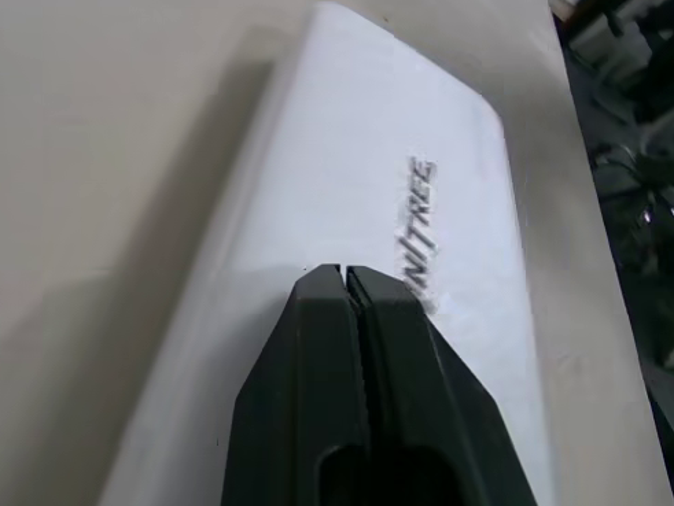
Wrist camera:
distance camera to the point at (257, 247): 10 cm.
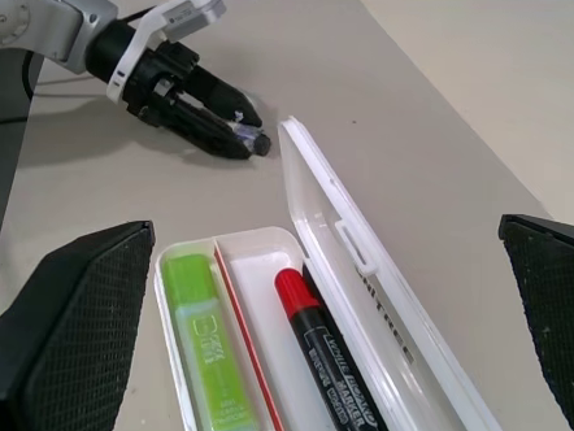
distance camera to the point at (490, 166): 44 cm.
